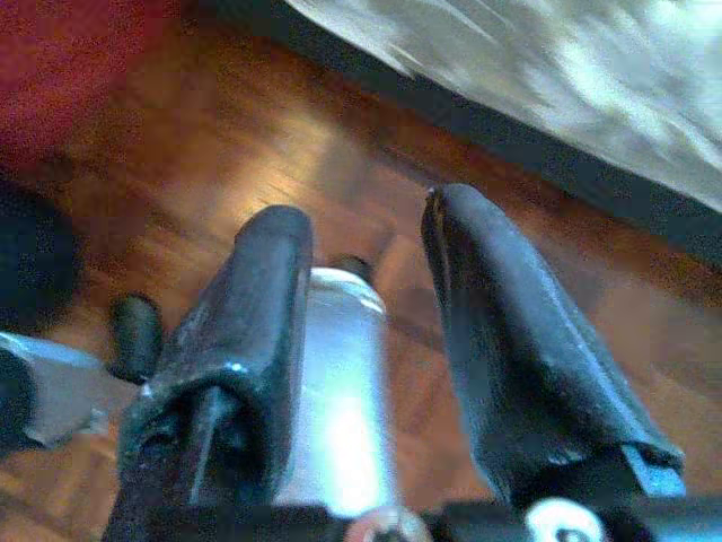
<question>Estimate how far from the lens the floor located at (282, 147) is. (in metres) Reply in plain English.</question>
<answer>In this image, the depth of the floor located at (282, 147) is roughly 0.648 metres.</answer>
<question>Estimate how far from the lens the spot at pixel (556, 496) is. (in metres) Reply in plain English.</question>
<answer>In this image, the depth of the spot at pixel (556, 496) is roughly 0.063 metres.</answer>
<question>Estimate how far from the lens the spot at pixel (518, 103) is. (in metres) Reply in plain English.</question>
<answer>In this image, the depth of the spot at pixel (518, 103) is roughly 0.407 metres.</answer>
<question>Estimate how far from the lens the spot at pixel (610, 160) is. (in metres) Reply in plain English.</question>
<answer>In this image, the depth of the spot at pixel (610, 160) is roughly 0.433 metres.</answer>
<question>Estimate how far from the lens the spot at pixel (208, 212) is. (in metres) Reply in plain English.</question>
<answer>In this image, the depth of the spot at pixel (208, 212) is roughly 0.655 metres.</answer>
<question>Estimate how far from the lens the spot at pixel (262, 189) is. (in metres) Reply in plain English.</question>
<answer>In this image, the depth of the spot at pixel (262, 189) is roughly 0.653 metres.</answer>
